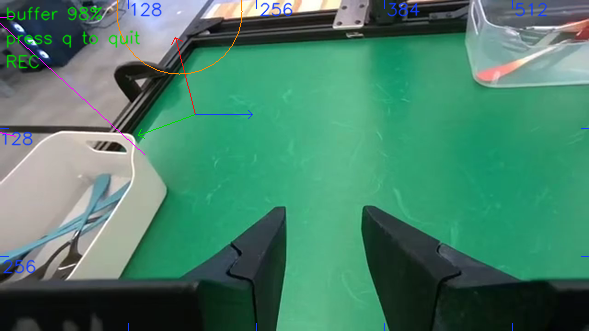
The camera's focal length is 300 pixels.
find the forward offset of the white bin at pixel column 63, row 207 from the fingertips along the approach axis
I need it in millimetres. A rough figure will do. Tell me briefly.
233 millimeters from the fingertips.
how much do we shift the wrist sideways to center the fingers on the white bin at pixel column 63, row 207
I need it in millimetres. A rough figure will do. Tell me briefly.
Something like 304 millimeters to the left.
